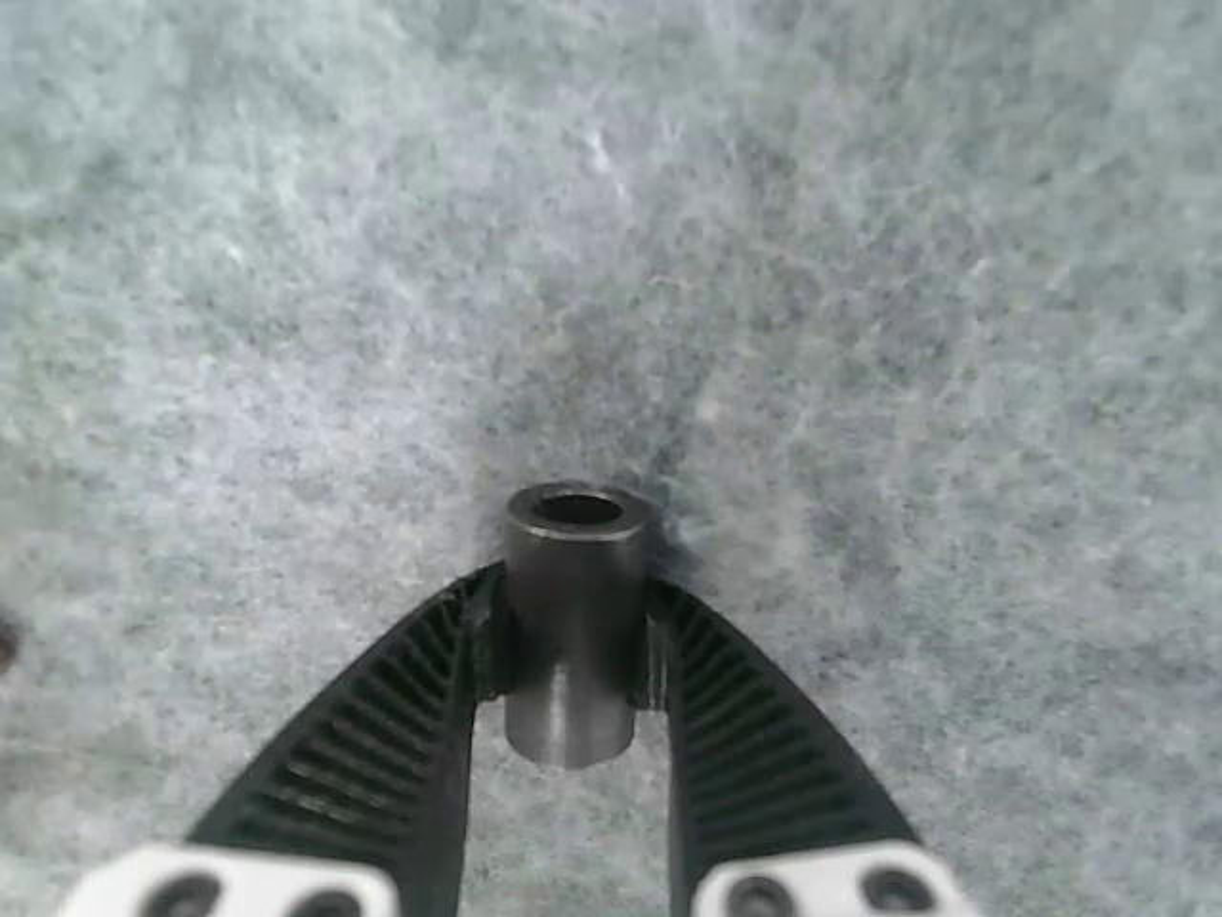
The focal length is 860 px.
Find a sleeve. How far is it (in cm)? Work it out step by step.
Position in the image: (569, 660)
Endpoints: (582, 482), (582, 768)
Apparent size = 768 − 482 = 286 px
Physical size ≈ 3.8 cm
Distance from the camera = focal length × physical size / apparent size = 860 × 3.8 / 286 = 11.4 cm
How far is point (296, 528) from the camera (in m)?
0.125
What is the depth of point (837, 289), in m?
0.111
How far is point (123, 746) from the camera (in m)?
0.139
